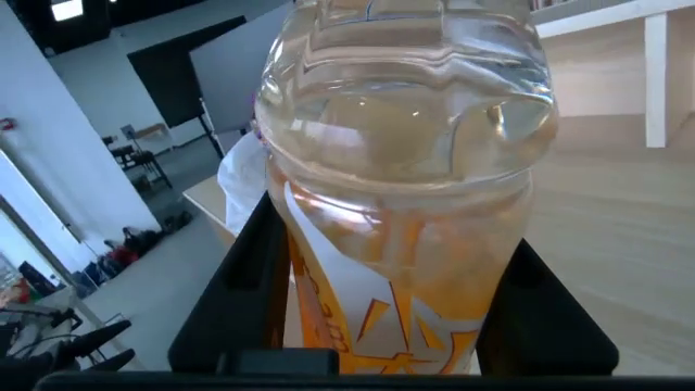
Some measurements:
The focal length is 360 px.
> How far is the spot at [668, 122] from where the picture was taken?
That's 43.1 cm.
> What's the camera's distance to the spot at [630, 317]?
27.5 cm.
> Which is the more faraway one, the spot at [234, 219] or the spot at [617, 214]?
The spot at [234, 219], it's more distant.
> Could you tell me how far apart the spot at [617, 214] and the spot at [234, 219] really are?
Just about 60.4 cm.
